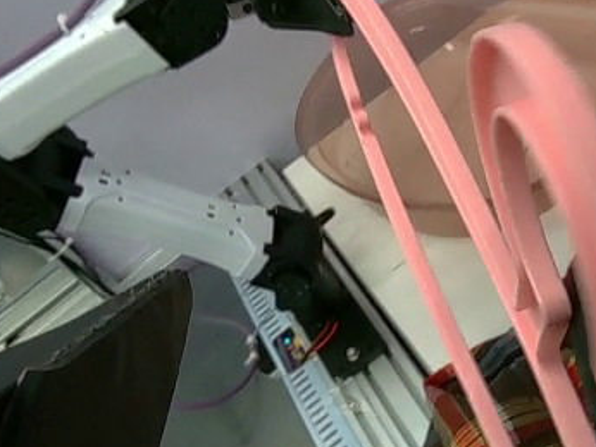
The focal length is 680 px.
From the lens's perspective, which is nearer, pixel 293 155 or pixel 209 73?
pixel 209 73

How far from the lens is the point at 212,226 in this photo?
0.68 metres

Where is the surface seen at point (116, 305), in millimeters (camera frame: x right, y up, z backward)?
(-30, -14, -119)

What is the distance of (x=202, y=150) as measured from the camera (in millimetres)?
991

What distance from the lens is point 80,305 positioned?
1.01m

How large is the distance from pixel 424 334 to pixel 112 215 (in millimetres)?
342

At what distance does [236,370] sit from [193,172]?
315 mm

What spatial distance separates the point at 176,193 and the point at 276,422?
11.05 inches

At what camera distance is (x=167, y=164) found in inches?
38.65

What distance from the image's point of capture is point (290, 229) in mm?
714

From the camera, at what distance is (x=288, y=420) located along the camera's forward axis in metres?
0.76

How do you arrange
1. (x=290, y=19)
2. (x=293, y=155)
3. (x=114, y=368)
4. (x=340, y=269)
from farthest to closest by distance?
(x=293, y=155) → (x=340, y=269) → (x=290, y=19) → (x=114, y=368)

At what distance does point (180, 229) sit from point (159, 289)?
535 mm

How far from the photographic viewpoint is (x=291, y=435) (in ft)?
2.45

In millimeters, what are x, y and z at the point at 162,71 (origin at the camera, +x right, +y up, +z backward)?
(-96, 110, -494)

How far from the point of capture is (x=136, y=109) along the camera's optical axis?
90.9cm

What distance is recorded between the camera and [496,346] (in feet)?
2.03

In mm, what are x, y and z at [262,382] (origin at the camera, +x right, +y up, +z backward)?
(-39, -184, -807)

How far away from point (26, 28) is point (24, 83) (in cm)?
32.2

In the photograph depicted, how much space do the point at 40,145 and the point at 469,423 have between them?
0.43 meters

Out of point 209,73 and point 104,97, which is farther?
point 209,73

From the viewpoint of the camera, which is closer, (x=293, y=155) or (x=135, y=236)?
(x=135, y=236)

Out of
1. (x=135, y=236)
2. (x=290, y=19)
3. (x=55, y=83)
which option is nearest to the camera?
(x=290, y=19)
